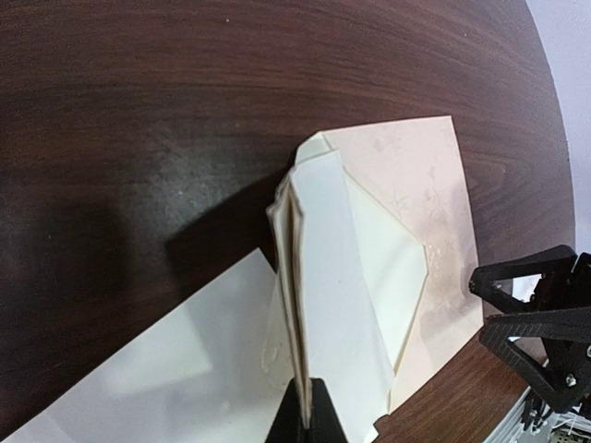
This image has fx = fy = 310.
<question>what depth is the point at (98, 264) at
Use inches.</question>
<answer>Around 3.6 in</answer>
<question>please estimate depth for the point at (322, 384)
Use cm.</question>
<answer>Around 8.7 cm</answer>
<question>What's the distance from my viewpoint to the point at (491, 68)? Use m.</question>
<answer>Around 0.235 m</answer>
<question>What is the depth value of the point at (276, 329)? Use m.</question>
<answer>Around 0.124 m</answer>
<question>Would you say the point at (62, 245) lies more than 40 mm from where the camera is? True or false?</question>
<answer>True</answer>
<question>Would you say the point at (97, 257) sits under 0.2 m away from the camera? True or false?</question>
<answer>True</answer>
